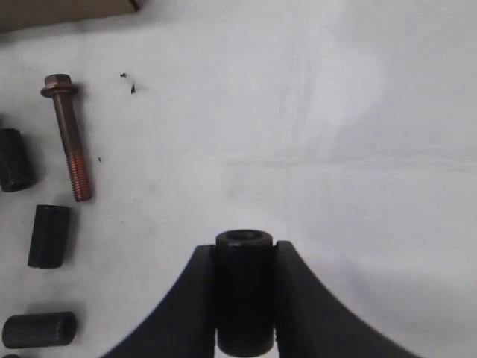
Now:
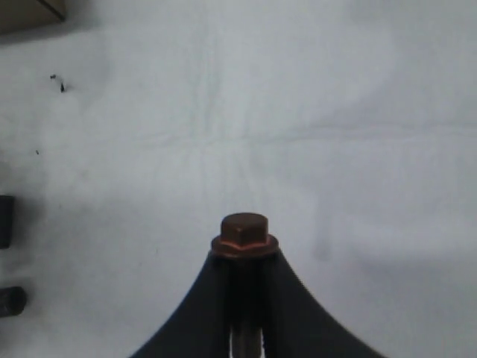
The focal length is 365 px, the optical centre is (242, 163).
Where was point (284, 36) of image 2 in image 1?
[393, 45]
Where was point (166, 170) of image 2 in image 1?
[246, 190]
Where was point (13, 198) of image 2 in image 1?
[70, 210]
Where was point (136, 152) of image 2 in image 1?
[213, 167]
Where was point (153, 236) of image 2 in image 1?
hidden
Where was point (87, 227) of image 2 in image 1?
[152, 249]
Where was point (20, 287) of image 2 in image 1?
[71, 312]
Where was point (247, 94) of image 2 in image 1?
[346, 109]
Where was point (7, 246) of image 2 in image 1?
[59, 265]
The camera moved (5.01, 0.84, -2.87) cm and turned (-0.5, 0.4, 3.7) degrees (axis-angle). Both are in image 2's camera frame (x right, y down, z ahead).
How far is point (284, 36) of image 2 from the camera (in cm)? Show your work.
In image 1: (393, 45)
Lens distortion: small
Corrected for the turn = (393, 45) rotated by (0.5, -0.4, -3.7) degrees = (382, 32)
Shift in x = 382 − 284 = 98 px
Pixels from centre = 382 − 242 = 140 px
Depth = (focal length × move right − pixels from centre × move ahead) / shift = (365 × 5.01 − 140 × (-2.87)) / 98 = (1828.65 − (-401.8)) / 98 = 2230.45 / 98 = 22.8 cm
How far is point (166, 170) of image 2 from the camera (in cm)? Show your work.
In image 1: (246, 190)
Lens distortion: small
Corrected for the turn = (246, 190) rotated by (0.5, -0.4, -3.7) degrees = (245, 187)
Shift in x = 245 − 166 = 79 px
Pixels from centre = 245 − 242 = 3 px
Depth = (focal length × move right − pixels from centre × move ahead) / shift = (365 × 5.01 − 3 × (-2.87)) / 79 = (1828.65 − (-8.61)) / 79 = 1837.26 / 79 = 23.3 cm
